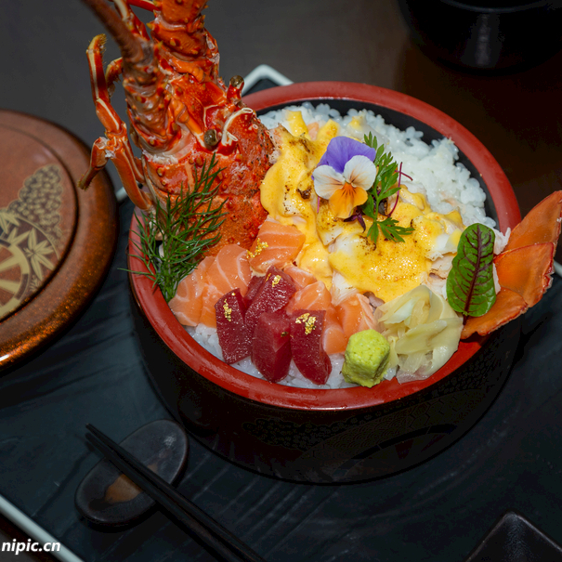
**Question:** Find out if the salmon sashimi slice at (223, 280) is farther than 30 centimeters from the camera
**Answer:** yep

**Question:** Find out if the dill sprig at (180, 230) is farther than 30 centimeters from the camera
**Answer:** yep

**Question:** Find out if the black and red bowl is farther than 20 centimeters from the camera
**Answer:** yep

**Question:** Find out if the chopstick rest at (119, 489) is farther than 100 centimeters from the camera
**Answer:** nope

